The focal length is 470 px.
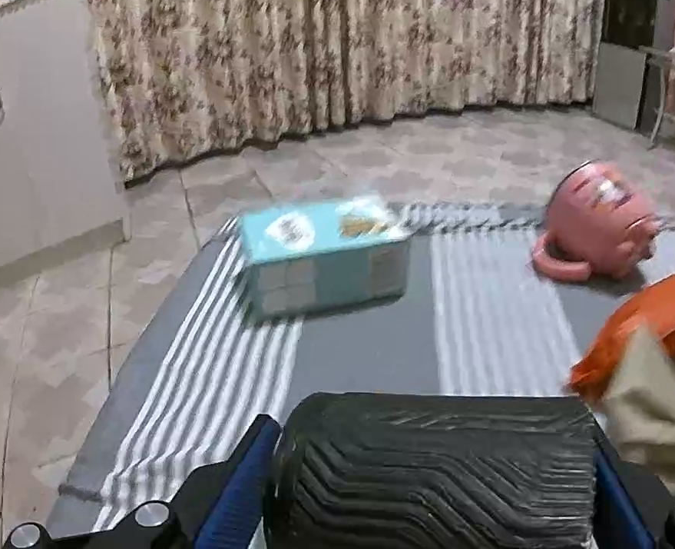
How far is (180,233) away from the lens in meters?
1.533

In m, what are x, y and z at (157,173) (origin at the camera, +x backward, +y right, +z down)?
(-2.081, -0.852, -0.471)

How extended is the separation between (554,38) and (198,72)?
1980 mm

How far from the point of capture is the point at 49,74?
4.115ft

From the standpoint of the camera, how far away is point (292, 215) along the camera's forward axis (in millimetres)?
335

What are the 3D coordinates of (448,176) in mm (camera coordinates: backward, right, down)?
(-1739, 410, -374)

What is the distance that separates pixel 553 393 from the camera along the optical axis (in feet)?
0.776

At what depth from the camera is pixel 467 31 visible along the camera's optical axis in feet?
7.338

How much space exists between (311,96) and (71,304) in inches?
56.48

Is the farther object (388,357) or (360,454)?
(388,357)

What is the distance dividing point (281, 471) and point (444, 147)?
2.085m

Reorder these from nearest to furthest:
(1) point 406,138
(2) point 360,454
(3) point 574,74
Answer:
(2) point 360,454
(1) point 406,138
(3) point 574,74

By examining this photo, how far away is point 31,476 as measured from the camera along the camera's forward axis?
2.495 ft

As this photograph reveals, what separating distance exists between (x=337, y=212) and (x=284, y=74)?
1.925 metres

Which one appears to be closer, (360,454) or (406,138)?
(360,454)

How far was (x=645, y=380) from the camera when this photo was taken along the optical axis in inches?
6.79

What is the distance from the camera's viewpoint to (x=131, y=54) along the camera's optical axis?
1.710 meters
